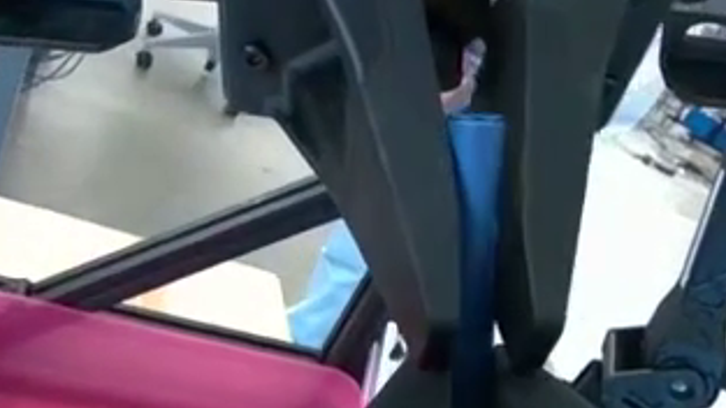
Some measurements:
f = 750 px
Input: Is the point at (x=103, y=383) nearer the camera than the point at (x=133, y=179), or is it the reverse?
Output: The point at (x=103, y=383).
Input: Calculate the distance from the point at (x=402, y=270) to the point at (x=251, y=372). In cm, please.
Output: 36.0 cm.
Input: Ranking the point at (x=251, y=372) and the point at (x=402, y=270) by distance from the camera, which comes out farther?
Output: The point at (x=251, y=372).
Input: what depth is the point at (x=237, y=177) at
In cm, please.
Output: 242.2 cm.
